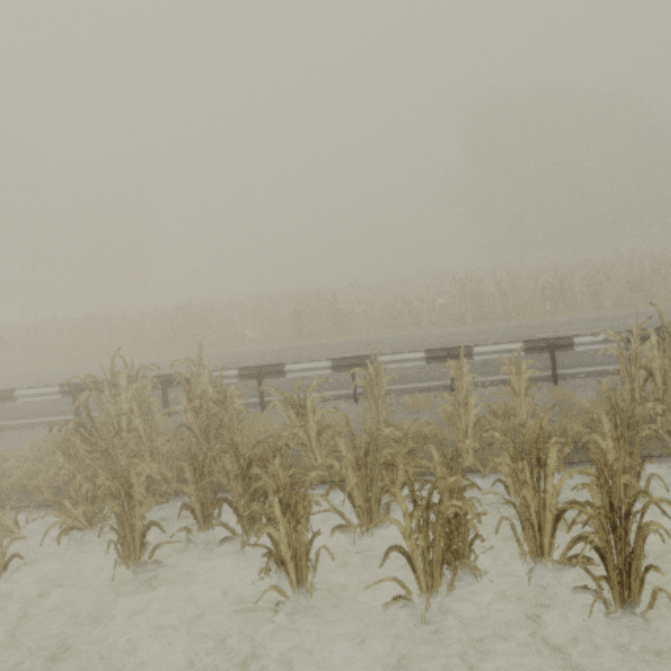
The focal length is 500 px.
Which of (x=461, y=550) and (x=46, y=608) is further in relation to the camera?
(x=46, y=608)

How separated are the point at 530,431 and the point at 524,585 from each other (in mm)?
2135

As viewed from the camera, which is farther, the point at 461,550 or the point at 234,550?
the point at 234,550

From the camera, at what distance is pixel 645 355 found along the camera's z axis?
6.99 meters

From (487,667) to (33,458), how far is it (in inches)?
306

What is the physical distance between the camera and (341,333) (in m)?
20.9

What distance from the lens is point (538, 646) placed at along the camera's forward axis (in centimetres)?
492

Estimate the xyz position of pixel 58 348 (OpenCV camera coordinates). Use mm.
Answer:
(-11645, 388, 22219)

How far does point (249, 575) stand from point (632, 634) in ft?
14.0

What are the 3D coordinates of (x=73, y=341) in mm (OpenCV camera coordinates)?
(-11225, 126, 22513)

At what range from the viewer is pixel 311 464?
714 cm

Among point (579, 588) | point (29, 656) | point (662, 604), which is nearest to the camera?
point (579, 588)

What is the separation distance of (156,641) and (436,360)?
6751mm

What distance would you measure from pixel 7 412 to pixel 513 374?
11962 mm

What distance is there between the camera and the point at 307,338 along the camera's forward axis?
20.7m

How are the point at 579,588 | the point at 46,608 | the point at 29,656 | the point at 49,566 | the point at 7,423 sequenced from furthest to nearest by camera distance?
the point at 7,423
the point at 49,566
the point at 46,608
the point at 29,656
the point at 579,588

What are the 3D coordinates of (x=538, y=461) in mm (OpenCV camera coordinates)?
(2032, 1223, 5045)

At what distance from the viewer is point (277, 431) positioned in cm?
869

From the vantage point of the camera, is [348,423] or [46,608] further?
[46,608]
